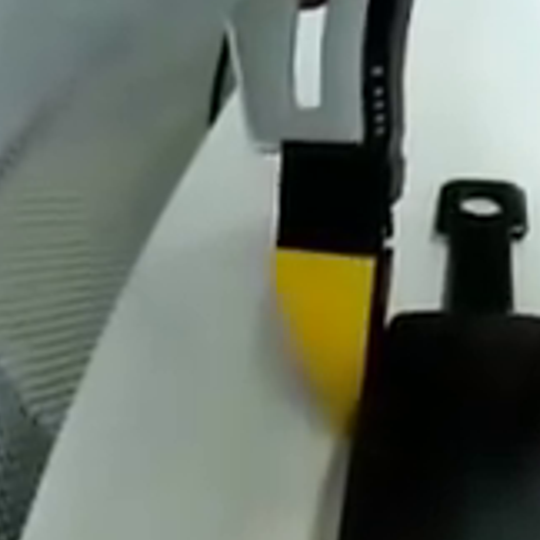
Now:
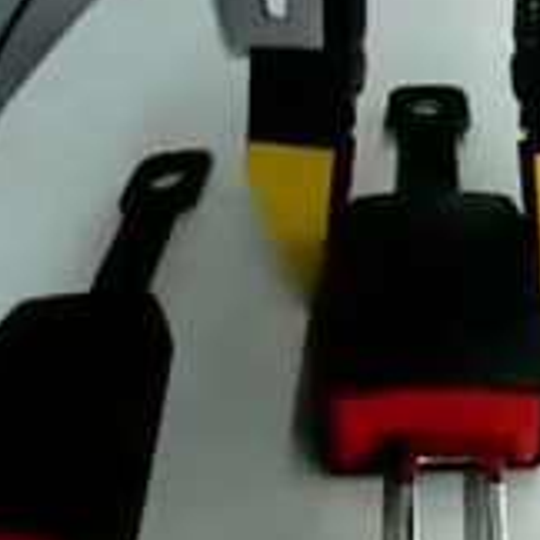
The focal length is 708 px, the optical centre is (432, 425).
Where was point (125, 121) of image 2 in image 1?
hidden
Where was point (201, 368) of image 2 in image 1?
out of view
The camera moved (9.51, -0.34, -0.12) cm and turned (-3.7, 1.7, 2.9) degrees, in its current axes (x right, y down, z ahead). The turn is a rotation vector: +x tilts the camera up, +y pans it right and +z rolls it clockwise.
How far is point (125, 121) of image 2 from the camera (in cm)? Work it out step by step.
Same point in image 1: hidden, so can't triangulate
Estimated depth ≈ 24.7 cm
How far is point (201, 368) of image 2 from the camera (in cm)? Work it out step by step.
Same point in image 1: out of view, so can't triangulate
Estimated depth ≈ 18.0 cm
